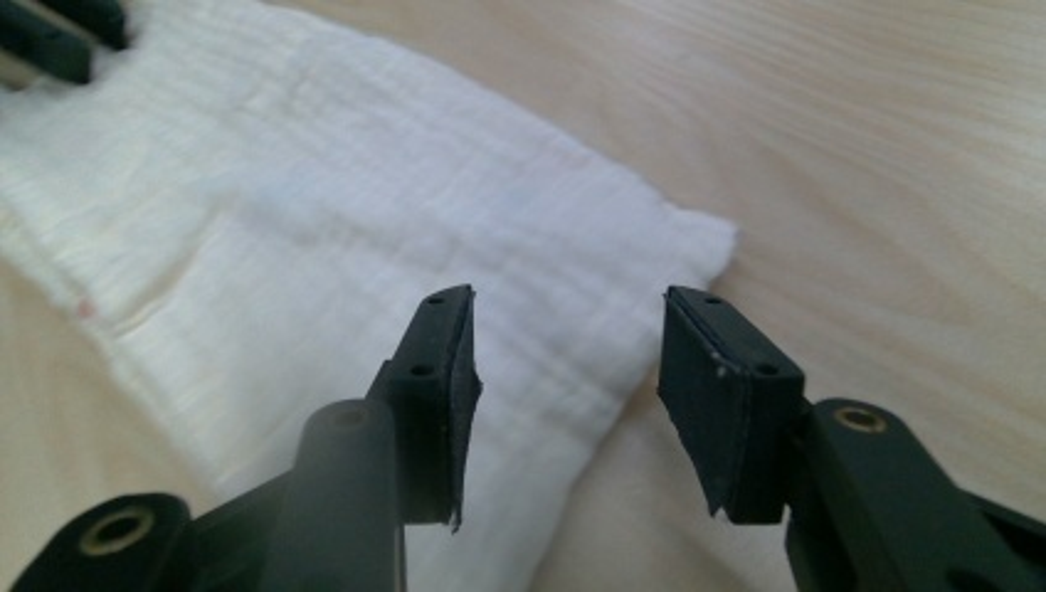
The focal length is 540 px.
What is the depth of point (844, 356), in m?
0.125
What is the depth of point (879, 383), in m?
0.121
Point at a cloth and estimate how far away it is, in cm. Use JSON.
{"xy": [321, 235], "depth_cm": 16.7}
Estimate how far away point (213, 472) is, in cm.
13.8
